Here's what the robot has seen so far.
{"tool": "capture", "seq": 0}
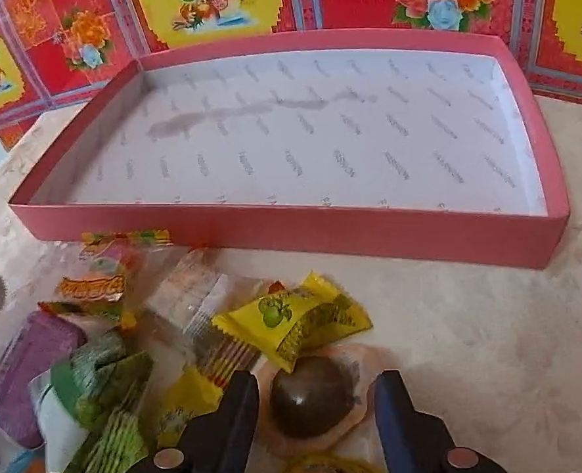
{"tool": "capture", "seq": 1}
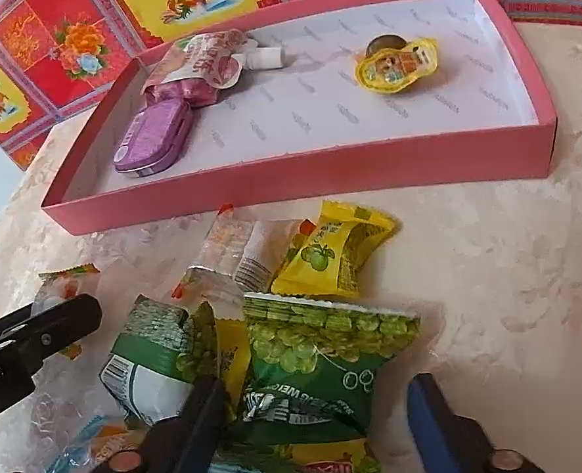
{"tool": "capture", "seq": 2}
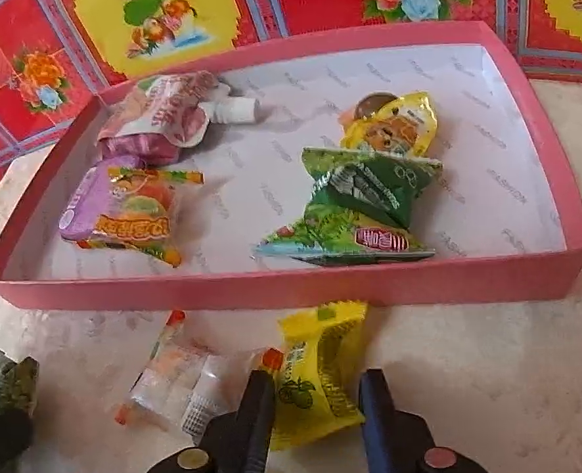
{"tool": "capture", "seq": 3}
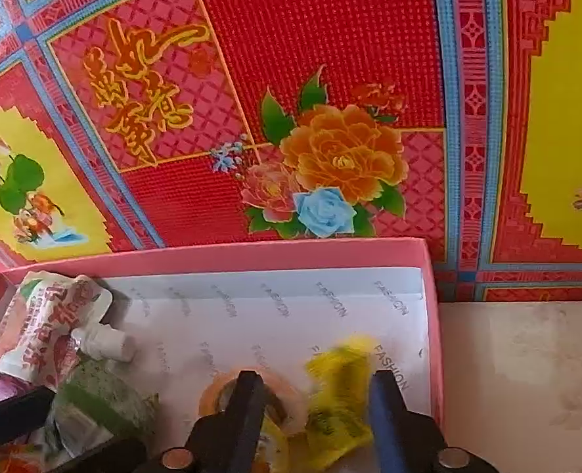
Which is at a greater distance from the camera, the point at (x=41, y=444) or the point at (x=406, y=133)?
the point at (x=41, y=444)
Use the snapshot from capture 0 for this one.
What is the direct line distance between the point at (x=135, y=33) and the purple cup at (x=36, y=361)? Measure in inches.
about 11 inches
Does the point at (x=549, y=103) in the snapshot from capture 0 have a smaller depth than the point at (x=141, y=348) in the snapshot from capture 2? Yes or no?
no
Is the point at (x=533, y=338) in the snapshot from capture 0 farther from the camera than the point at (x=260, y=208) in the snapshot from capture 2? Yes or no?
no
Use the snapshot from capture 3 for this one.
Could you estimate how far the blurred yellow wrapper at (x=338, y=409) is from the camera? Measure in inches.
about 5 inches
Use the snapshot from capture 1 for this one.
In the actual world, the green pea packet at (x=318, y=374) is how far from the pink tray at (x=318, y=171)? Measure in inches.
about 4 inches
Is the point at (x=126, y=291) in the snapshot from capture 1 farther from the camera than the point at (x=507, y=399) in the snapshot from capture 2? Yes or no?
yes
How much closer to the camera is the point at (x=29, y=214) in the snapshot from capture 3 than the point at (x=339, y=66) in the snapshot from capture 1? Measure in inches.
2 inches
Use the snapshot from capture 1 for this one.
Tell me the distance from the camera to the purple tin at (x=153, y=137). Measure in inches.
about 9 inches
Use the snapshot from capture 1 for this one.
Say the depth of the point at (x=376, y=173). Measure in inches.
about 7 inches
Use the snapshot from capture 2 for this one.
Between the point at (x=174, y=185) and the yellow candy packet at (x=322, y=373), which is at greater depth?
the point at (x=174, y=185)
